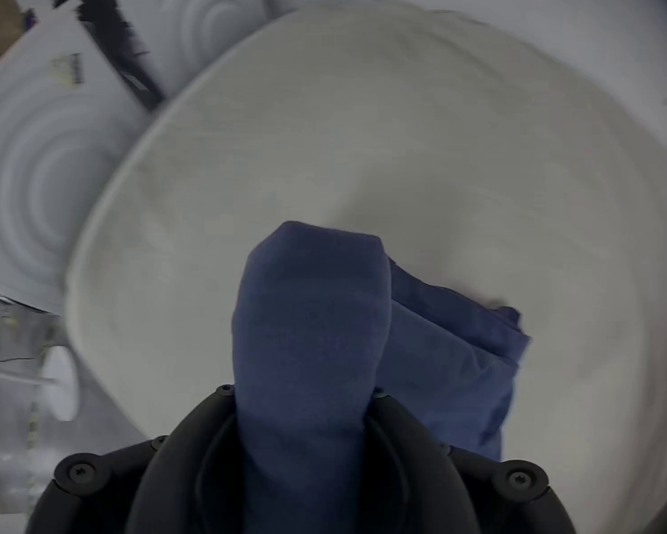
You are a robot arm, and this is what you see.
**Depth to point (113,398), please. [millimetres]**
194 mm.

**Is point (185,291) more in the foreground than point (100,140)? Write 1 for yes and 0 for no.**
1

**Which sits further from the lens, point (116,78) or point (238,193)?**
Point (116,78).

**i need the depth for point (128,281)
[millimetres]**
231 mm.

